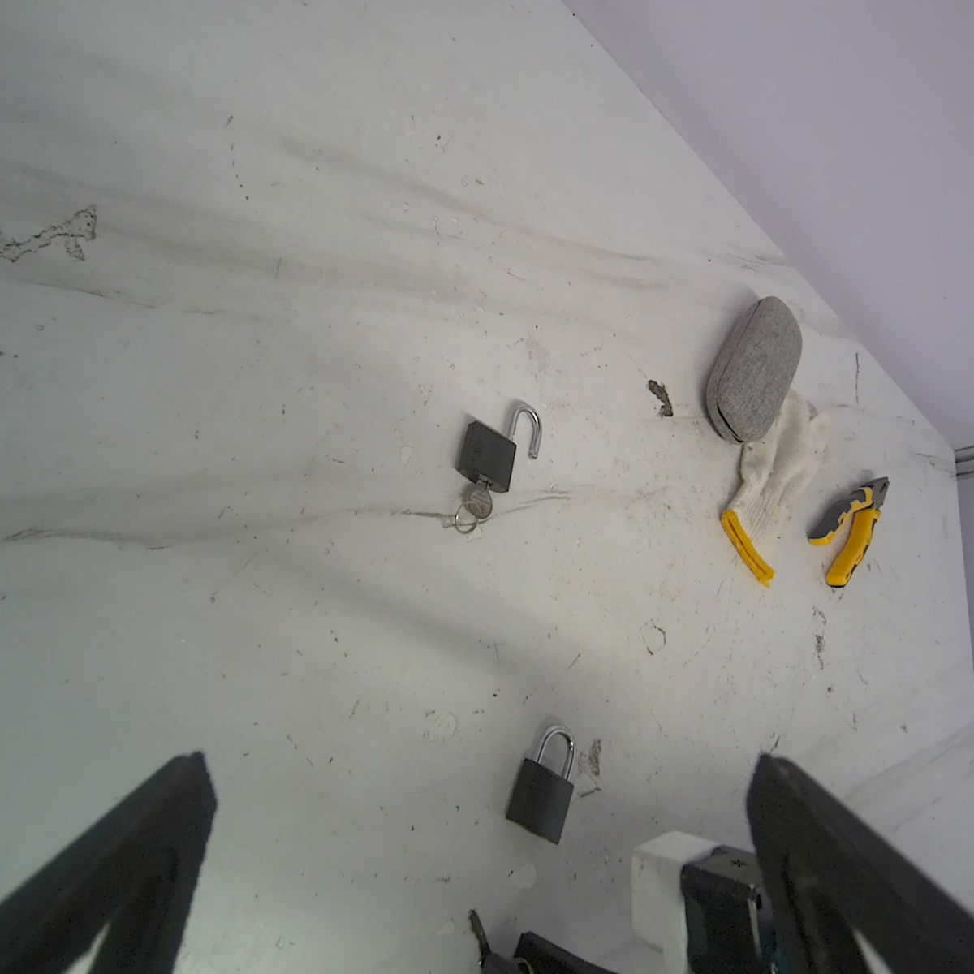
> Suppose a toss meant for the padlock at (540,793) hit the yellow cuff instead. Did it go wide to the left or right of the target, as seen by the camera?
Right
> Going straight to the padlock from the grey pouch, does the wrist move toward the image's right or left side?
Left
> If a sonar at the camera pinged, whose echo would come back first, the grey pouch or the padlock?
The padlock
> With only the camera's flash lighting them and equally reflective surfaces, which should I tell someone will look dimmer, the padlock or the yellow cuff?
The yellow cuff
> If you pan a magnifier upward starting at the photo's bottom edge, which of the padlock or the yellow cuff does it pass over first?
The padlock
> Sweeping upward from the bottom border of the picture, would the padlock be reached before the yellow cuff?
Yes
